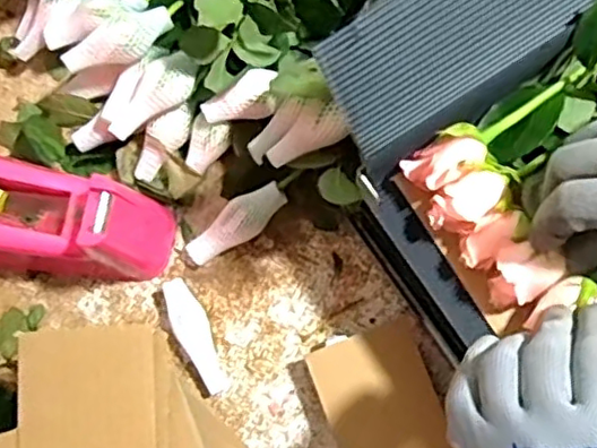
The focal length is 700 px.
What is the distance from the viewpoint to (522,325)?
0.387 meters

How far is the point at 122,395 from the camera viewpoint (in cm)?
41.7

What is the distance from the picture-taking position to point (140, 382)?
0.419 meters

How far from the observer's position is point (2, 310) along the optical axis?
548 millimetres

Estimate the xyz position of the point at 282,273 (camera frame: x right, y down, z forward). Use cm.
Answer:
(-1.3, 3.9, 54.6)

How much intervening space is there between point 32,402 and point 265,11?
29.0 cm

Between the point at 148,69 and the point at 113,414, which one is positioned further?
the point at 148,69

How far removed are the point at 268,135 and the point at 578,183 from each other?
0.247m

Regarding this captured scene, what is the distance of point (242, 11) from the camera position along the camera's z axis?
46.9 cm

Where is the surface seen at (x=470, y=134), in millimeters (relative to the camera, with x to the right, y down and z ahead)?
(100, -52, 398)

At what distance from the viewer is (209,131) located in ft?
1.758

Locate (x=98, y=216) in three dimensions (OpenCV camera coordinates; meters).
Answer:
(-0.128, -0.005, 0.456)

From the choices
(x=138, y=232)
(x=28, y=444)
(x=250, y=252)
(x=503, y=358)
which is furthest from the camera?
(x=250, y=252)

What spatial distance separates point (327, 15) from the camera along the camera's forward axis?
528 mm

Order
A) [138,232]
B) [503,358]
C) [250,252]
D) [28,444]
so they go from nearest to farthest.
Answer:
[503,358] < [28,444] < [138,232] < [250,252]

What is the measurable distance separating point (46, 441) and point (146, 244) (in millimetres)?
154

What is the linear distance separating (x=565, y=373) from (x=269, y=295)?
0.893 feet

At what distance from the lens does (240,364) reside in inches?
20.92

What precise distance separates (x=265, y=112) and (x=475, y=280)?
8.19 inches

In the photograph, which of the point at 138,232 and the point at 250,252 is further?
the point at 250,252

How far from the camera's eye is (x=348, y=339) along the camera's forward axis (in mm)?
504

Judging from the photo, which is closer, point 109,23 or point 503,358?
point 503,358

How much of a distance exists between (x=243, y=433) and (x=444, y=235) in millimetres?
221
